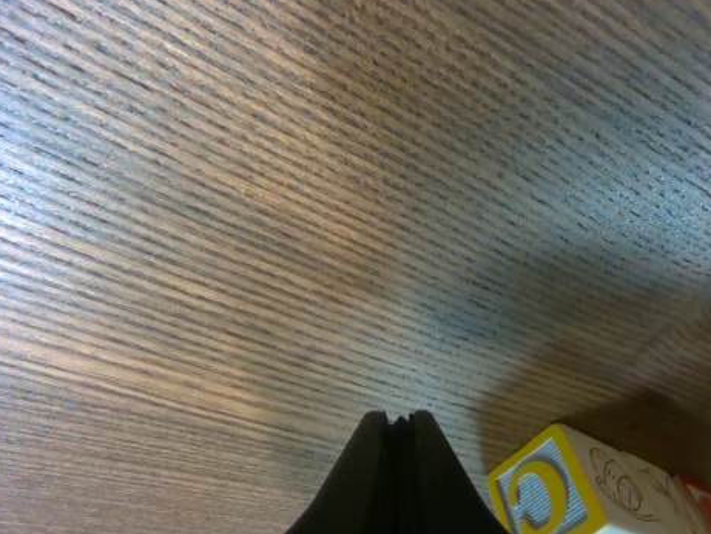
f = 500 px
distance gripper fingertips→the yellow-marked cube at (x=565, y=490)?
Around 5.3 centimeters.
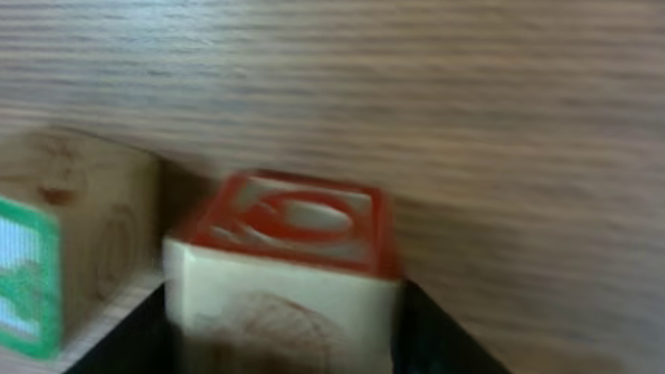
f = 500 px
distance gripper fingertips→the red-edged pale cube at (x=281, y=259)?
Around 2.9 centimeters.
